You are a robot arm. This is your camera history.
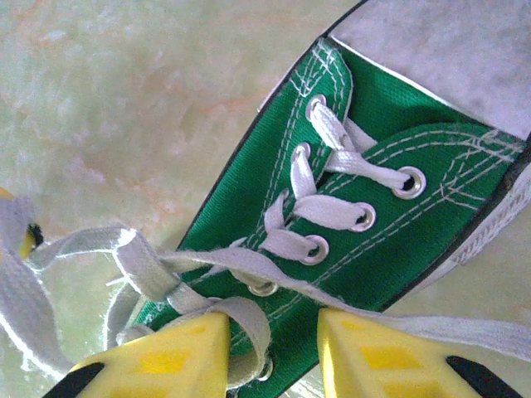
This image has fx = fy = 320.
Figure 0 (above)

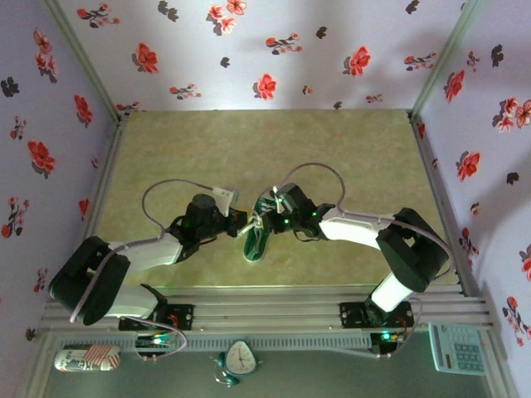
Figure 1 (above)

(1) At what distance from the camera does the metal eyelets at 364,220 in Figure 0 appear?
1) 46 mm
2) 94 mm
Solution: 2)
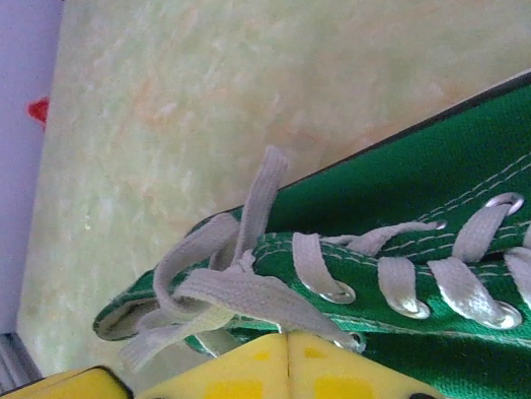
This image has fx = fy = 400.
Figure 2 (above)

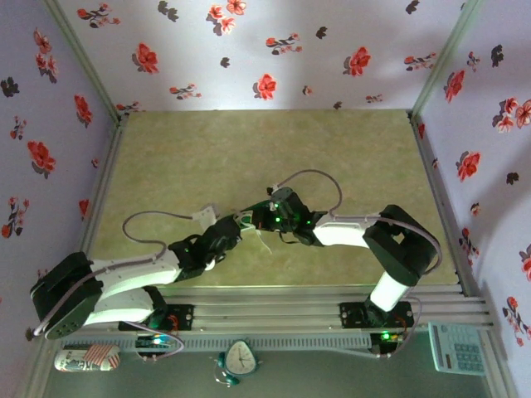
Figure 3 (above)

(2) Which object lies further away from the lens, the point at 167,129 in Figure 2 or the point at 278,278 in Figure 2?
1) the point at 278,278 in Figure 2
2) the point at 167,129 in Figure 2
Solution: 2)
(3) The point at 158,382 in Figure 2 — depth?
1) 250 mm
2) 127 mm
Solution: 1)
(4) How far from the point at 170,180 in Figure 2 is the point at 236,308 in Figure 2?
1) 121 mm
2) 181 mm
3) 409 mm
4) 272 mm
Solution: 2)
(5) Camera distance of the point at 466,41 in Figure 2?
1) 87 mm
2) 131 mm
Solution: 2)
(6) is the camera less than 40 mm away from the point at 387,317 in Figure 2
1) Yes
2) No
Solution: 2)
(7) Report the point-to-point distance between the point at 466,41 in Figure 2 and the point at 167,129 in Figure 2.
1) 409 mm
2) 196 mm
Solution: 2)
